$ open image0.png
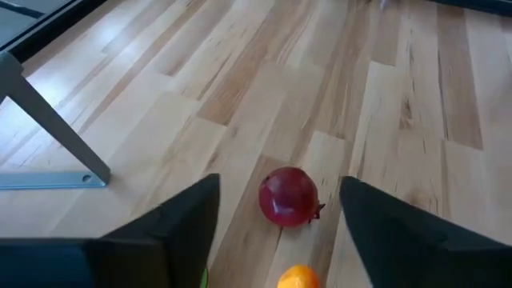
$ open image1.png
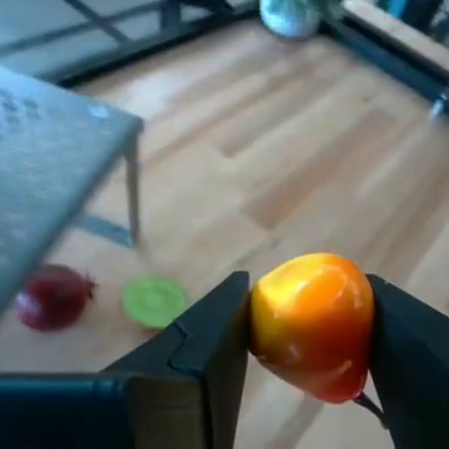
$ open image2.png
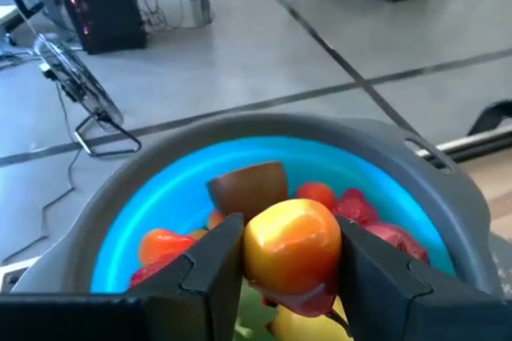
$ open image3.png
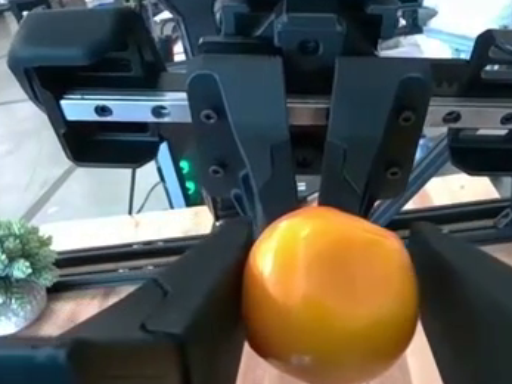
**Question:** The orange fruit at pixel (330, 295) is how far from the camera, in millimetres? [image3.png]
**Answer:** Depth: 78 mm.

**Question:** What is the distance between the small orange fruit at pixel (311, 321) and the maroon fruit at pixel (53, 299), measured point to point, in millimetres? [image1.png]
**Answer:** approx 248 mm

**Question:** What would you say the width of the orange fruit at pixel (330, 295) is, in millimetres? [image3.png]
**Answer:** I'd put it at 32 mm.

